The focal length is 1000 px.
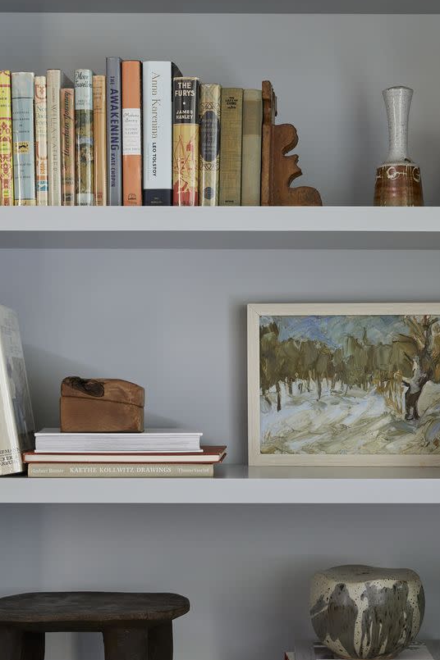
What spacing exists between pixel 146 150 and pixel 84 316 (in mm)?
389

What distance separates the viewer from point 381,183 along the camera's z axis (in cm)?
162

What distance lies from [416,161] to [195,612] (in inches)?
35.8

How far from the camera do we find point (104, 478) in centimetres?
156

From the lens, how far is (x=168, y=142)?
157 cm

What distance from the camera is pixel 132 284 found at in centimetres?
183

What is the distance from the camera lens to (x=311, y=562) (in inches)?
71.2

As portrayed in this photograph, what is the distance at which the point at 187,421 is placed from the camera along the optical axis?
1821 millimetres

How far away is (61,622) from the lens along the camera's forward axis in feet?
5.17

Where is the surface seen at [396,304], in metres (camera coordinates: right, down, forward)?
(0.31, -0.05, 1.78)

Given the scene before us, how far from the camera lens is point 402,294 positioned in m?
1.80

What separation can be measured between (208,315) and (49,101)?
0.48 meters

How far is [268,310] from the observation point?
179 centimetres

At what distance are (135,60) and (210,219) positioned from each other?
403 mm

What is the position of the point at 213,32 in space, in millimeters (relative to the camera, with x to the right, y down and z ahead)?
(-13, -547, 1834)

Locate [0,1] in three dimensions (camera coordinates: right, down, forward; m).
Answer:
(-0.39, -0.58, 1.78)

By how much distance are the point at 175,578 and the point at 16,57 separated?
3.25 ft

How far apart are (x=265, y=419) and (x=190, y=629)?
40 centimetres
